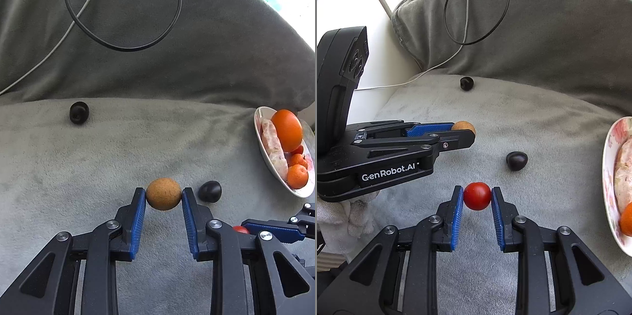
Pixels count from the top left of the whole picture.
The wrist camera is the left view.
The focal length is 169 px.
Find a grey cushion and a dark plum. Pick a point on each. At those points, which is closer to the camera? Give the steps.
Grey cushion: at (140, 71), depth ≈ 21.6 cm
Dark plum: at (210, 191), depth ≈ 16.1 cm
Comparison: 16.1 < 21.6
Closer to the camera: dark plum
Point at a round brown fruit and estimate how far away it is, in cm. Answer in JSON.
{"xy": [163, 194], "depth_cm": 11.5}
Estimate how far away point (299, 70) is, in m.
0.256
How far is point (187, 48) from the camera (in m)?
0.199
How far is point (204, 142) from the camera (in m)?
0.211
